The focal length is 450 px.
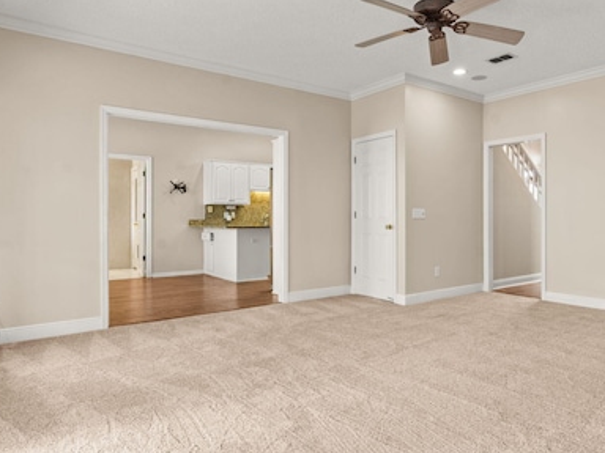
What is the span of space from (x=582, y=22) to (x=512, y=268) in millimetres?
4021

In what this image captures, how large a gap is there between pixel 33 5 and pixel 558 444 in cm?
488

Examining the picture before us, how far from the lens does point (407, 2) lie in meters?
3.52

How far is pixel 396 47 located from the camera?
4.50 meters

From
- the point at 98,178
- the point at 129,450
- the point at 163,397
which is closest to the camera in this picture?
the point at 129,450

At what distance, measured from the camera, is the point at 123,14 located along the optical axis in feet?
13.6

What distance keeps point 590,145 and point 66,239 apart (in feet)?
18.7

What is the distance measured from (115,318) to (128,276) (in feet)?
12.5

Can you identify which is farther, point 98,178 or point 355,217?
point 355,217

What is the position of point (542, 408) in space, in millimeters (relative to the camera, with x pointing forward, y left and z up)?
(2420, -1380, -1047)

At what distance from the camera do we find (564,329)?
402 centimetres

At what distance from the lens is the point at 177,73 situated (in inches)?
204

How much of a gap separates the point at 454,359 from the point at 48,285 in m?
3.67

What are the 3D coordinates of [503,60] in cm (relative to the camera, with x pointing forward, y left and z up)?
(470, -224, 186)

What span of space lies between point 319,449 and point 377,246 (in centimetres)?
394

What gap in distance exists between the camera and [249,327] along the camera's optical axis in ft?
15.2

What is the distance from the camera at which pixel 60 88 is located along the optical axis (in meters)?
4.61

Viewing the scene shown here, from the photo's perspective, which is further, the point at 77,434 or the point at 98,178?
the point at 98,178

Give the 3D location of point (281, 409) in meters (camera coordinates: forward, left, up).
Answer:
(2.67, 0.10, -1.05)

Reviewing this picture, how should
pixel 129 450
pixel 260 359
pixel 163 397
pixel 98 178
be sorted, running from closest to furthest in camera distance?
pixel 129 450, pixel 163 397, pixel 260 359, pixel 98 178

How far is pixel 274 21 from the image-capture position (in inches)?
161

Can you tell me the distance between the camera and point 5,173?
4.41 metres

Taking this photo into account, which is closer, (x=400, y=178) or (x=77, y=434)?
(x=77, y=434)
